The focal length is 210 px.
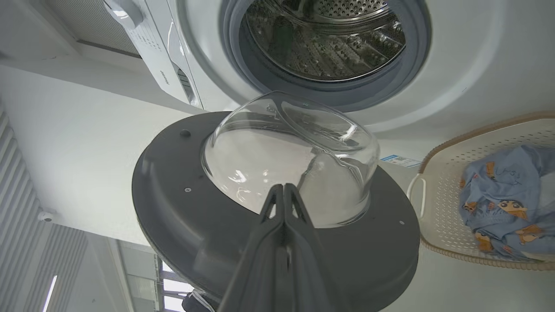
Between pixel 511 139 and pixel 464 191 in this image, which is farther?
pixel 464 191

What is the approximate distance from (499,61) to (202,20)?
1.297ft

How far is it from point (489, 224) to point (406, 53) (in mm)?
355

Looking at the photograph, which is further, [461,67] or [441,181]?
[441,181]

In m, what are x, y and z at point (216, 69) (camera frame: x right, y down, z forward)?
(-0.117, -0.173, 0.430)

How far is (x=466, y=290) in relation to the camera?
1.426ft

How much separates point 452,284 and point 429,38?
20.91 inches

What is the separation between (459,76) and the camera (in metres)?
0.306

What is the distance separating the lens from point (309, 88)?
501 millimetres

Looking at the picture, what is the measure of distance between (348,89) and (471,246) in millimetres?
399

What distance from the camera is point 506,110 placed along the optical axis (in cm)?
32.7

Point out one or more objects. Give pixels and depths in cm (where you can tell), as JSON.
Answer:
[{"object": "soft light-blue clothes", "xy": [503, 195], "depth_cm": 34.9}, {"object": "small cream-white perforated plastic basket", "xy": [442, 173], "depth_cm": 47.6}, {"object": "steel perforated drum", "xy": [325, 34]}, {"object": "big white front-loading washing machine", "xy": [455, 65], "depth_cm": 29.0}]

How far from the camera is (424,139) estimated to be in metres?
0.497

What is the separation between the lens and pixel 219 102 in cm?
54.1

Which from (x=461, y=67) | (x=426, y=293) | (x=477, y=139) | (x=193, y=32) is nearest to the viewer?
(x=461, y=67)

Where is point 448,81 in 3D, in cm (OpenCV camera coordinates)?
(26.8, -11.5, 32.4)

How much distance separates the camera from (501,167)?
350mm

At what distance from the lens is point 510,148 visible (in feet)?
1.166
